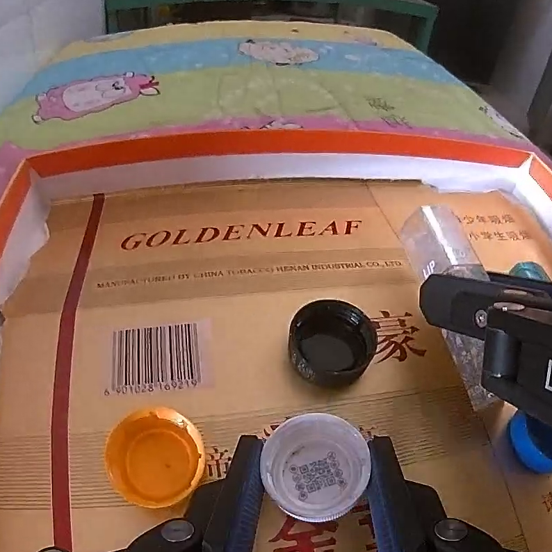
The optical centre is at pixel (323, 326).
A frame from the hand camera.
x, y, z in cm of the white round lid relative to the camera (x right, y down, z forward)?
(0.0, 3.7, 12.3)
